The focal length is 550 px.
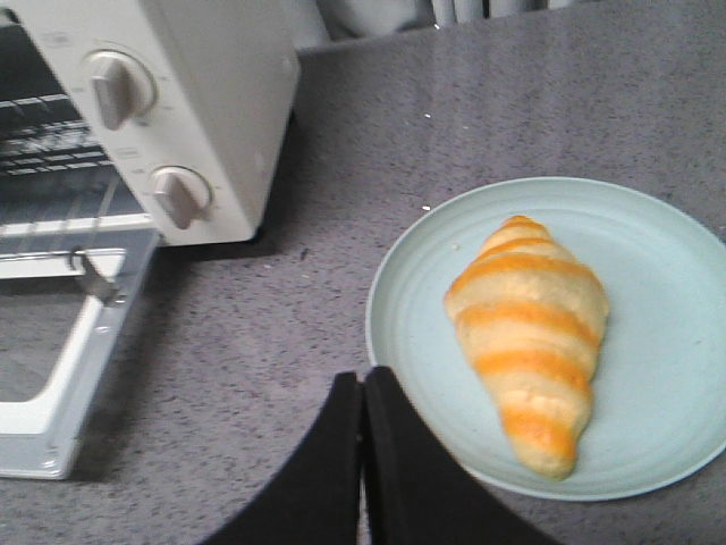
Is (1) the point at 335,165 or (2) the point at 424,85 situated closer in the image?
(1) the point at 335,165

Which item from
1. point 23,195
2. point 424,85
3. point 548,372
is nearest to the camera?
point 548,372

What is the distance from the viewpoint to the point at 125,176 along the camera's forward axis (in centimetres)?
33.4

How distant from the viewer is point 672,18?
49.4cm

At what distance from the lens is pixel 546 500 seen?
0.859ft

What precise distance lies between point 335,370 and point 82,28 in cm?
21.8

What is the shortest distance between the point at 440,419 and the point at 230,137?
204 mm

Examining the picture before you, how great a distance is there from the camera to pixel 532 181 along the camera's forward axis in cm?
36.0

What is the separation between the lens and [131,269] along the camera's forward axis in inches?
14.18

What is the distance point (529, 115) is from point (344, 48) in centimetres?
22.4

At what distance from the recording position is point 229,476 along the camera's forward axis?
0.300 m

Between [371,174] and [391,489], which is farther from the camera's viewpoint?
[371,174]

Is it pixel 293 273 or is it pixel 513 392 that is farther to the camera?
pixel 293 273

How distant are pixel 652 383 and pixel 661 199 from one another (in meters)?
0.138

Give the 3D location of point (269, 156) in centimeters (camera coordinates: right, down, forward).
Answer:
(-7.1, -7.5, 40.2)

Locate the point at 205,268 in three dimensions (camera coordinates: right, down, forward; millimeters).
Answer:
(-117, 6, 404)

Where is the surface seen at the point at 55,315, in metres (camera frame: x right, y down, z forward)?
(-0.224, 0.039, 0.403)

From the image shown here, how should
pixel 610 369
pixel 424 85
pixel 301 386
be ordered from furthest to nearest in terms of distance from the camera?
pixel 424 85 > pixel 301 386 > pixel 610 369

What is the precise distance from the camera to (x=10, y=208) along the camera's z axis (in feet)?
1.378

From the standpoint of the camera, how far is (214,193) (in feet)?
1.120

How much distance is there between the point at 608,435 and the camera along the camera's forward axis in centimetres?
27.2

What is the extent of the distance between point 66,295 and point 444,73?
14.36 inches

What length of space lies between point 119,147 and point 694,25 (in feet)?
1.549
